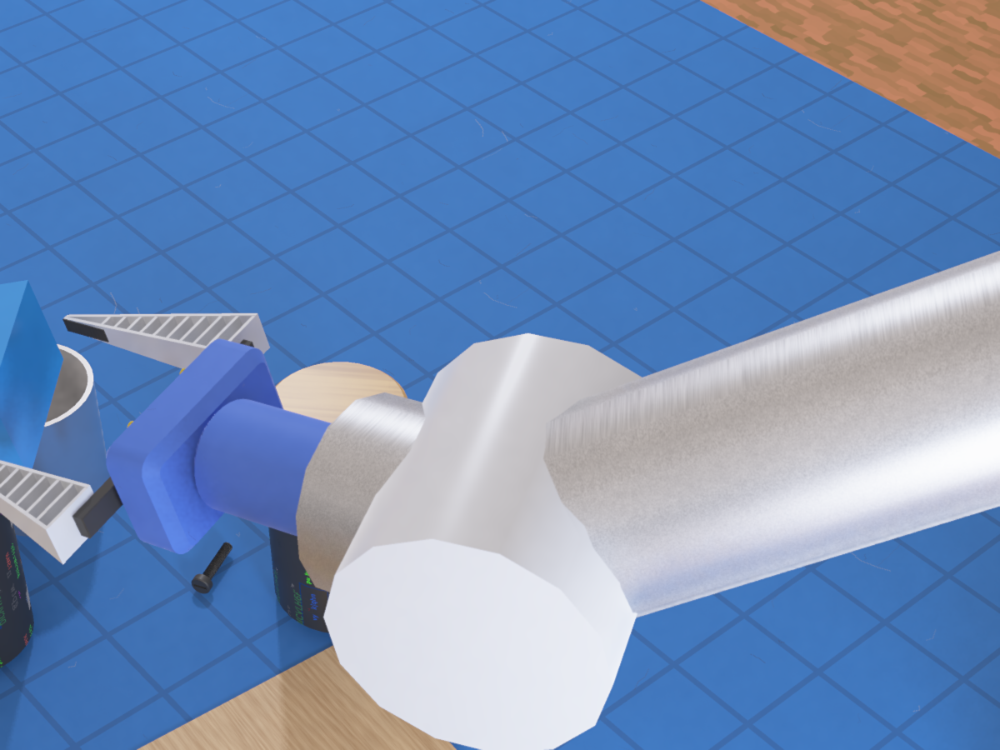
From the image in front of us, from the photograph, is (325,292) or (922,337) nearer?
(922,337)

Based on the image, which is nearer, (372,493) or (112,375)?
(372,493)

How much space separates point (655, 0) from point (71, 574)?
735 mm

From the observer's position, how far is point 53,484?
0.806m

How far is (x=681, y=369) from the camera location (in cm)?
70.2

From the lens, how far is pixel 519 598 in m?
0.673

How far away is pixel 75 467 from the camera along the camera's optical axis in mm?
1123

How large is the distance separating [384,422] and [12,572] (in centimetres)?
36.9

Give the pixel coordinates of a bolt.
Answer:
(205, 578)

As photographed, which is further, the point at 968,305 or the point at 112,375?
the point at 112,375

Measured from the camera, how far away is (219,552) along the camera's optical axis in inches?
44.04

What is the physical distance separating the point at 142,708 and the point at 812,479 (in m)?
0.502

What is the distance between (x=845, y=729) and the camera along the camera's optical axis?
1.034 metres

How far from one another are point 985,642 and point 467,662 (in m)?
0.469

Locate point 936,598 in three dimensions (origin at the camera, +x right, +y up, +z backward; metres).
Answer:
(0.241, -0.123, -1.105)

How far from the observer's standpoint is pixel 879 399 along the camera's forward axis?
647 millimetres

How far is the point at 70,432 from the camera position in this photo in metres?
1.107

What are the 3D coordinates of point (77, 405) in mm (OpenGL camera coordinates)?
(-234, -17, -1106)
